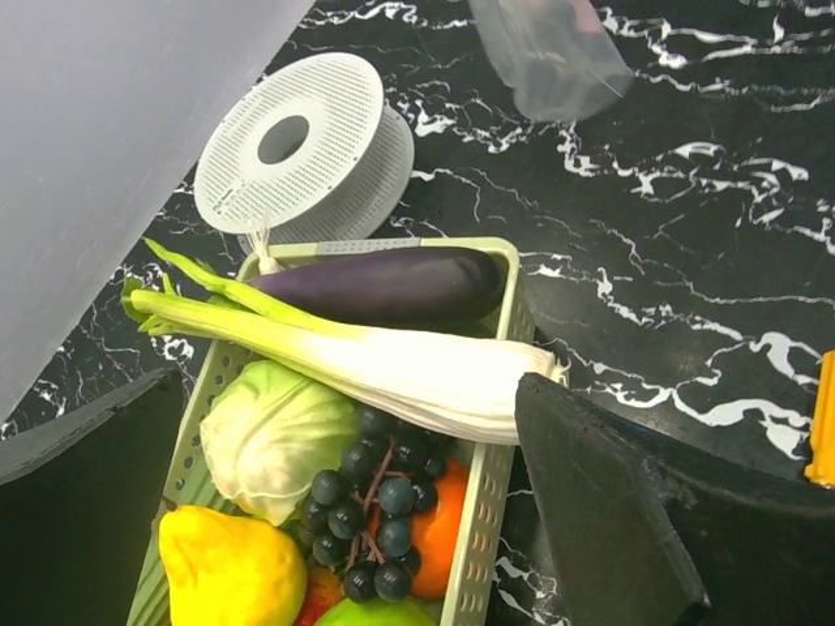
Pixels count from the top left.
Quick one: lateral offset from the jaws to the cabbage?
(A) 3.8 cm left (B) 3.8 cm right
(A)
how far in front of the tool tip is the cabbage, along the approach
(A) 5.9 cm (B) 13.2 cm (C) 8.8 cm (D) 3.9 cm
(A)
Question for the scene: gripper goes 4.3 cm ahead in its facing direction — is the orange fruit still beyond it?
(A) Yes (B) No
(B)
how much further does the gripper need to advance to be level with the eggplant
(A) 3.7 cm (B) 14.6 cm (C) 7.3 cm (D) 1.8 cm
(B)
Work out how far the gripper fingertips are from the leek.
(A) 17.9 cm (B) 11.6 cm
(B)
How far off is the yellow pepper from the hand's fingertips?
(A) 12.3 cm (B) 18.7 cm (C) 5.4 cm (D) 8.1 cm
(B)
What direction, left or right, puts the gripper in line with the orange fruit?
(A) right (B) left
(A)
